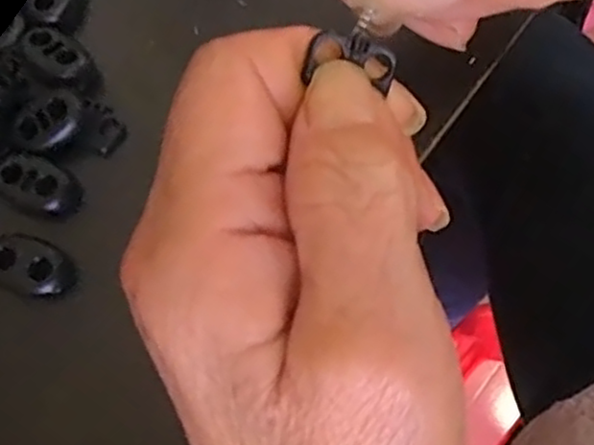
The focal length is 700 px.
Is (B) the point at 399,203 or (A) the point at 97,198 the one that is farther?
(A) the point at 97,198

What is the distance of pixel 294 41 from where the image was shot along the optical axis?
0.439ft

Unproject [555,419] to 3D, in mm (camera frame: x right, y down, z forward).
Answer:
(116, 89, 310)

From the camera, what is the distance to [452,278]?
0.629 m

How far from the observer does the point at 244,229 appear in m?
0.117

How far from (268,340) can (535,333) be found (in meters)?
0.372

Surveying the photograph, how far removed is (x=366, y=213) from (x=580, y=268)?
0.362 metres

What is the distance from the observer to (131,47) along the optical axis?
0.219 meters

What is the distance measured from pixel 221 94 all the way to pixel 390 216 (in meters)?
0.037

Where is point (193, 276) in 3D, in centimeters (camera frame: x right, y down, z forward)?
(-1.7, 0.9, 11.3)

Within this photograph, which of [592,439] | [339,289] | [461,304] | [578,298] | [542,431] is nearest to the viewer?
[339,289]

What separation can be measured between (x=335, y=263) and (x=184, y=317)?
0.026 metres

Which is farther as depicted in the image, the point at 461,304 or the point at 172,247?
the point at 461,304

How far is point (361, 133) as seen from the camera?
4.78 inches

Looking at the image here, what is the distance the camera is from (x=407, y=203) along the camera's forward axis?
116mm

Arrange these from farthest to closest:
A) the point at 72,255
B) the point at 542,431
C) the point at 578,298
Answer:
the point at 578,298 > the point at 542,431 > the point at 72,255

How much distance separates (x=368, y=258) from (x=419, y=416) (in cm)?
2.6

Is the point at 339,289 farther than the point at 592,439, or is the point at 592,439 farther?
the point at 592,439

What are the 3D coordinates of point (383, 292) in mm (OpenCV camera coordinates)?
(13, 11, 108)

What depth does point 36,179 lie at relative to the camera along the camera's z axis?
0.190 metres

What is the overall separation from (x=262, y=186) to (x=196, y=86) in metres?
0.022

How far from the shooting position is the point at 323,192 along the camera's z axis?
0.115 metres

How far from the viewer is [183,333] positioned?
11.5 cm
